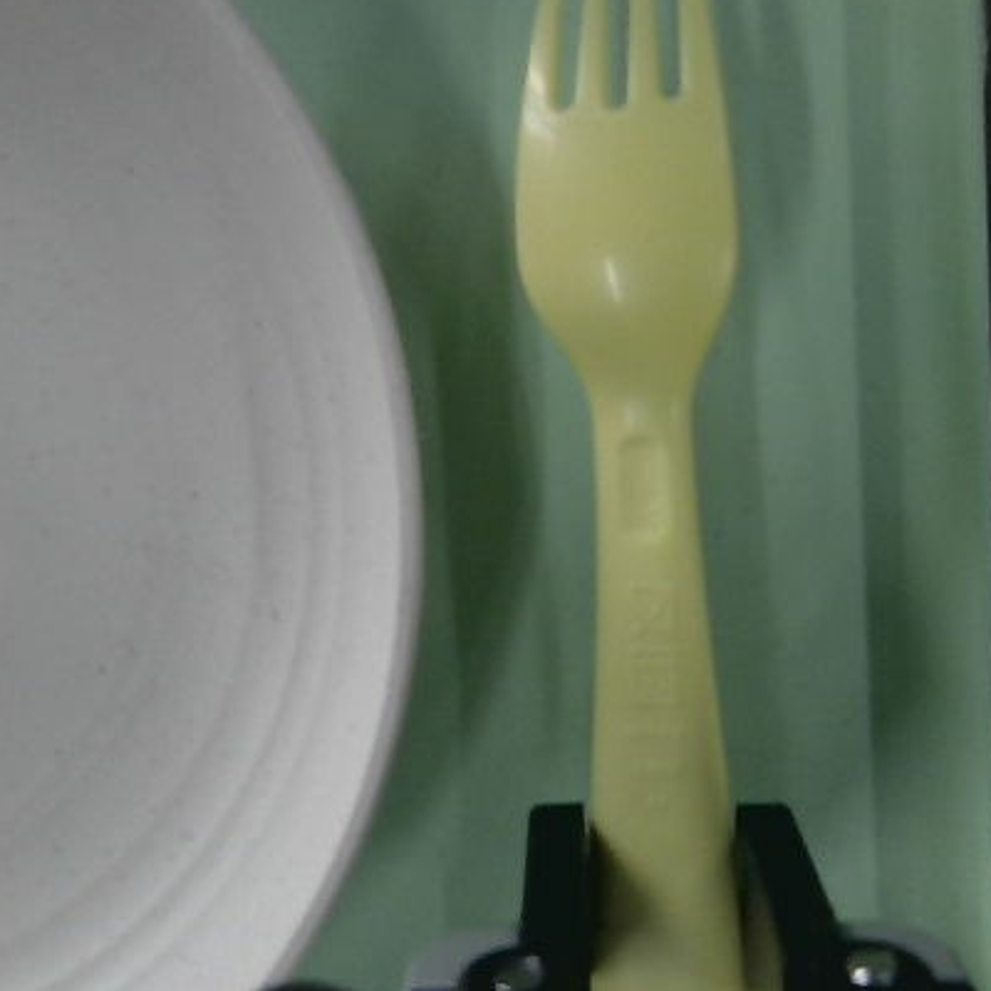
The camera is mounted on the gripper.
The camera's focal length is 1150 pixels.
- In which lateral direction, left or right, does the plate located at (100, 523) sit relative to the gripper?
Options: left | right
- left
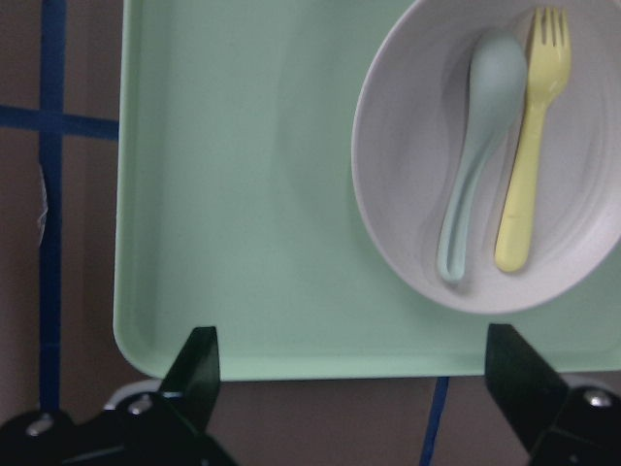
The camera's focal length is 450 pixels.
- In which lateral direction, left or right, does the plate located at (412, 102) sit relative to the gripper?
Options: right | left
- right
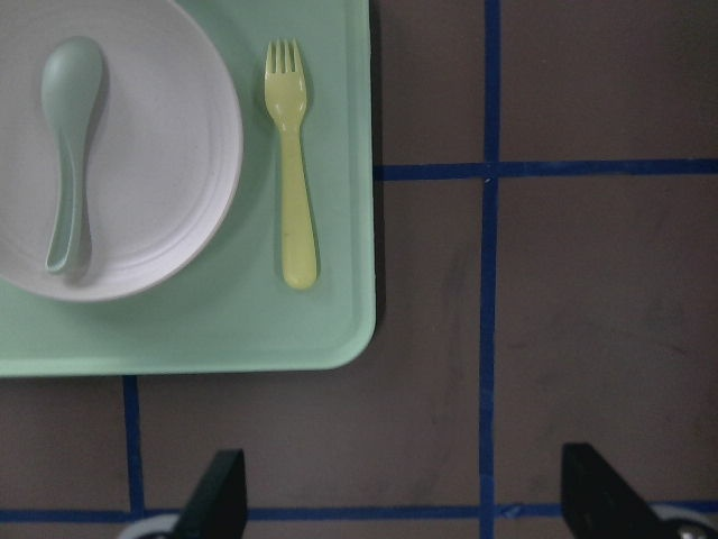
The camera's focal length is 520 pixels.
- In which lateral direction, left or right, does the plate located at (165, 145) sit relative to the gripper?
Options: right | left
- left
